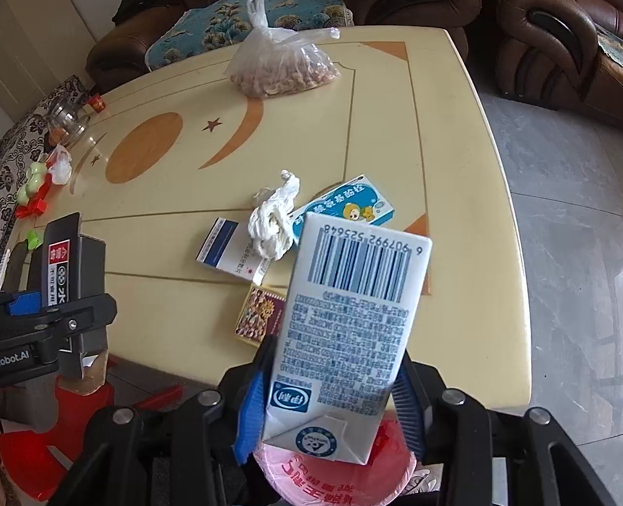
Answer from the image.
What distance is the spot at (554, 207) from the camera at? 75.2 cm
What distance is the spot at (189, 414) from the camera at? 6.7 cm
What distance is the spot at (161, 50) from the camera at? 101.6 cm
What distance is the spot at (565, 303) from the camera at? 62.4 cm
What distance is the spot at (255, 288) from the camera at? 30.6 cm
